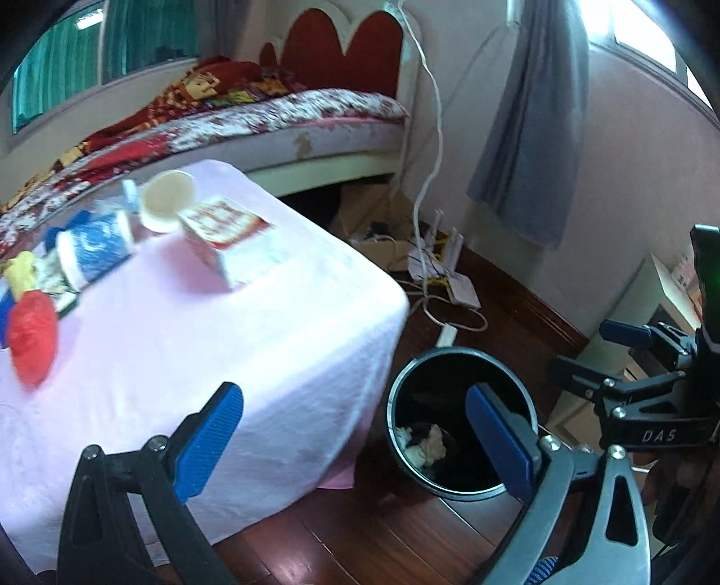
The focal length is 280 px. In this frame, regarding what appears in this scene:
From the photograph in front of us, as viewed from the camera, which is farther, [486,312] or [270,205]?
[486,312]

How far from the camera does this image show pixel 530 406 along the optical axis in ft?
1.145

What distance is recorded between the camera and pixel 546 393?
62.6 centimetres

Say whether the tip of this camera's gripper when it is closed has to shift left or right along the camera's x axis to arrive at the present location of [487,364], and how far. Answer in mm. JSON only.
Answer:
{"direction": "right", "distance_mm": 224}

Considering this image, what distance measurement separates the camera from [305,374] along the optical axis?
6.60 inches

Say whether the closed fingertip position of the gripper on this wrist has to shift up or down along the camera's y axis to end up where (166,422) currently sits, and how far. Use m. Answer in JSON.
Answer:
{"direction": "down", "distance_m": 0.032}

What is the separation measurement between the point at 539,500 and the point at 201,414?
0.356 feet

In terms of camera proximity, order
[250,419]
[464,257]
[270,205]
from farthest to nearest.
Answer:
[464,257] → [270,205] → [250,419]

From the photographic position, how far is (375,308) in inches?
7.76

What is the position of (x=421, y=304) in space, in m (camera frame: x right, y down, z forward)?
(0.211, -0.010, 0.834)

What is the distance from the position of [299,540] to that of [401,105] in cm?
128.6

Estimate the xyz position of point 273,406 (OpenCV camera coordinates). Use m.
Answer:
(-0.049, 0.062, 0.159)

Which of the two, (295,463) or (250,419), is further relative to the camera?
(295,463)

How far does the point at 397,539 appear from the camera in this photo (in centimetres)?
38.9

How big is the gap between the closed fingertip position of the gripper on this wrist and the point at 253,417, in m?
0.072

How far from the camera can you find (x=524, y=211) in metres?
0.568

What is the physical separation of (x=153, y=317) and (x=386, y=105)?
92.9cm

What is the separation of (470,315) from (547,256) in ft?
1.099

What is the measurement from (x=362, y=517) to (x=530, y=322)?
800mm

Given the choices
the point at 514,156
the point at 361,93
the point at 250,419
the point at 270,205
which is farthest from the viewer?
the point at 361,93

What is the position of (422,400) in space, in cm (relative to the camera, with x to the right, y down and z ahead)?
(13.8, 18.4, 51.4)

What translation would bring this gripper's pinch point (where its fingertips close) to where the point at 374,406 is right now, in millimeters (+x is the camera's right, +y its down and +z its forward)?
(26, 84, 186)

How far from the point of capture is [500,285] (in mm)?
887

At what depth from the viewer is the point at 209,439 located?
0.080 meters

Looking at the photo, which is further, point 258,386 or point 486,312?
point 486,312

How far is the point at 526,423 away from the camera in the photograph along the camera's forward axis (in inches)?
2.94

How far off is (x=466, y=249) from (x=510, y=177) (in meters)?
0.402
